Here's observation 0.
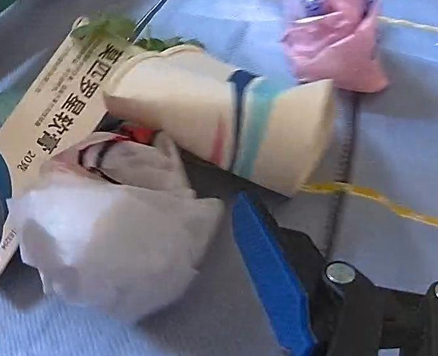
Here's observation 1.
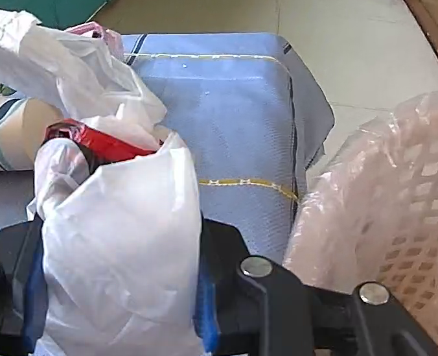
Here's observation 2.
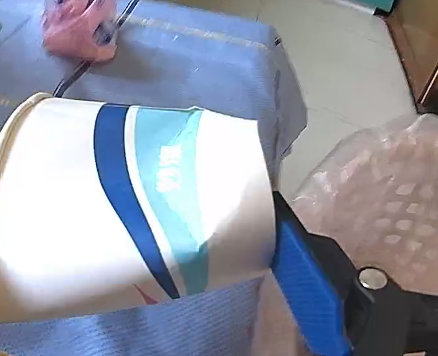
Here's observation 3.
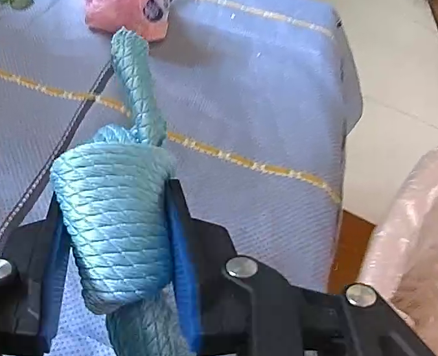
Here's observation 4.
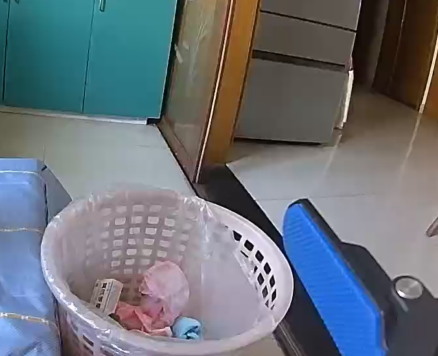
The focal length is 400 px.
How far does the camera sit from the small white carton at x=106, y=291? 51.6 centimeters
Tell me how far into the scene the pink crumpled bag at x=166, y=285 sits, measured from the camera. 55.5 centimeters
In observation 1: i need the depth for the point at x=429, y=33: 132.2 centimeters
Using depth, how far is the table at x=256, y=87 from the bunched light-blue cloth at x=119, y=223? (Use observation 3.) 18.8 centimeters
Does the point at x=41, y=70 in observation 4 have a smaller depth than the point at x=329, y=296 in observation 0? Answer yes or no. no
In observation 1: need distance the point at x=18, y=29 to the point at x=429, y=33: 158.4 centimeters
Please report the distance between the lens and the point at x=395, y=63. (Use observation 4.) 458.5 centimeters
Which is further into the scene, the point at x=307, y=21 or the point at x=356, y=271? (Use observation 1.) the point at x=307, y=21
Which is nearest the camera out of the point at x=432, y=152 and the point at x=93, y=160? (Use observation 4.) the point at x=93, y=160
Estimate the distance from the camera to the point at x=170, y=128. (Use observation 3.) 23.2 centimeters
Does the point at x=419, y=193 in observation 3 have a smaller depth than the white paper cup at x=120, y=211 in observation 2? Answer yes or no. no
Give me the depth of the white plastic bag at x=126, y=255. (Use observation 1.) 8.7 centimeters
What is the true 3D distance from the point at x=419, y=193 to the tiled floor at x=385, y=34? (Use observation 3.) 128.5 centimeters
